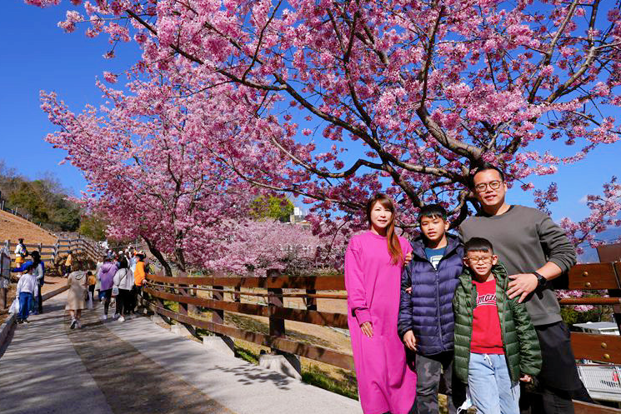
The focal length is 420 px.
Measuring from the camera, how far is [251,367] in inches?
252

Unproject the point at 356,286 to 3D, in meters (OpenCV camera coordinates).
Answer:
(0.34, 0.60, 3.25)

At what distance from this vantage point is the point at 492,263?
2945 millimetres

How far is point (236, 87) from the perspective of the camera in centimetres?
671

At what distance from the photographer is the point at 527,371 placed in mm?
2818

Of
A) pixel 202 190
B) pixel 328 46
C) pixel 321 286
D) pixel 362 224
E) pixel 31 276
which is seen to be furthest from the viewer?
pixel 202 190

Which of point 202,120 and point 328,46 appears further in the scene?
point 202,120

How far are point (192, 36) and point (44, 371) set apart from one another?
18.3 ft

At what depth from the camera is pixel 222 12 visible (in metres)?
5.12

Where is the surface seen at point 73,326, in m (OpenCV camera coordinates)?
(-6.18, 3.10, 10.68)

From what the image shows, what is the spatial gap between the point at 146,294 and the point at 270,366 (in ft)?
34.3

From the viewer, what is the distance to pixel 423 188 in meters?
7.12

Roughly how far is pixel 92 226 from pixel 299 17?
5724 cm

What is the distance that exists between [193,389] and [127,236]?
1256 cm

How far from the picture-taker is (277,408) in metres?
4.52

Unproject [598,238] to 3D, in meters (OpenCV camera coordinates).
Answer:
(6.91, 0.74, 10.71)

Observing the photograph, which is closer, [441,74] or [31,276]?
[441,74]

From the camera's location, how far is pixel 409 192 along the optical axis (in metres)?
6.09

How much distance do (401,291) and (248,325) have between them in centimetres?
1068

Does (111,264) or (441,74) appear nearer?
(441,74)

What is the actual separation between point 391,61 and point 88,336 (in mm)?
8799

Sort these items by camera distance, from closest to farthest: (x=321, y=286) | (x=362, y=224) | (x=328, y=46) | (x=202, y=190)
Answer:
1. (x=321, y=286)
2. (x=328, y=46)
3. (x=362, y=224)
4. (x=202, y=190)

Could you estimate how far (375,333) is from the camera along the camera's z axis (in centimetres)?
322
